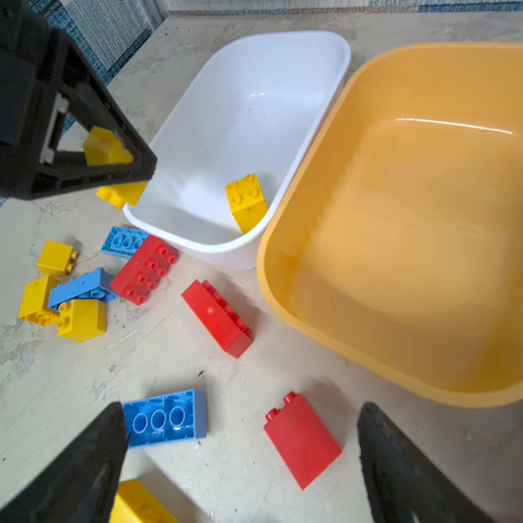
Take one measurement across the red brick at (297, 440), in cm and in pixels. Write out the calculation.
True size ~ 3.3 cm
Edges: (279, 454), (322, 421)
Apparent size = sqrt((322 - 279)**2 + (454 - 421)**2) = 54 px
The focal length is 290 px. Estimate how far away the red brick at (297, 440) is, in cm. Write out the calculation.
Depth = focal length * true size / apparent size = 290 * 3.3 / 54 = 17.7 cm
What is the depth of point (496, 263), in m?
0.21
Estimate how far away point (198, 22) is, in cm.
53.4
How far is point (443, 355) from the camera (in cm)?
20.1
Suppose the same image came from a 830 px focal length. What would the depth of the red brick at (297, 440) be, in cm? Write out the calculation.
Depth = focal length * true size / apparent size = 830 * 3.3 / 54 = 50.7 cm
